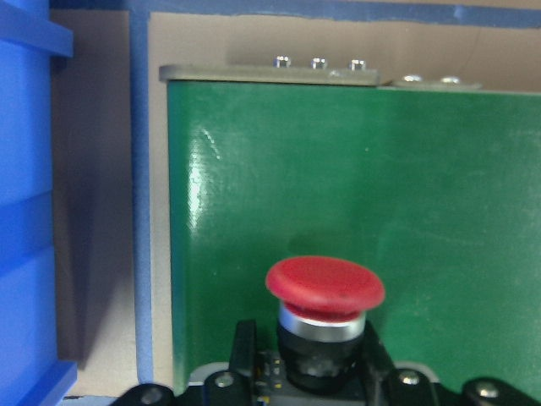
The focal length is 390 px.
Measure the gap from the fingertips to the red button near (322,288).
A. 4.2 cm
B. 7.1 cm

A

